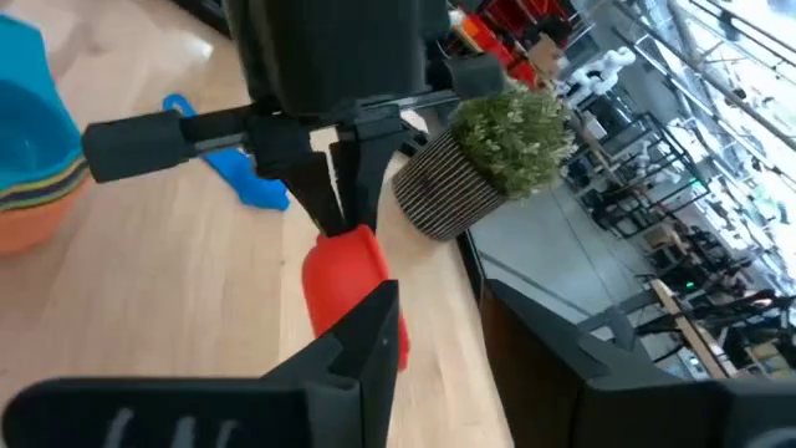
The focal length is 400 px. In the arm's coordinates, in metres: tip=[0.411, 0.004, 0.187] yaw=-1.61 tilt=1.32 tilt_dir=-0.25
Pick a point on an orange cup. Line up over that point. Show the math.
Orange cup: pixel (29, 224)
Where the gripper would land: below the image
Error right in the image ~ -0.119 m
Error up in the image ~ 0.074 m
Image right, in the arm's axes = (cos(yaw), sin(yaw)) = (cos(-1.61), sin(-1.61)) = (-0.039, -0.999)
Image up, in the arm's axes = (-sin(yaw), cos(yaw)) = (0.999, -0.039)
Move = error right * image right + error up * image up = -0.119 * (-0.039, -0.999) + 0.074 * (0.999, -0.039) = (0.079, 0.116) m
New position = tip + move = (0.411, 0.004) + (0.079, 0.116) = (0.490, 0.120) m
Distance to move = sqrt(0.079**2 + 0.116**2) = 0.140 m
Already lined up (within 0.02 m)? 0.140 >= 0.02, so no
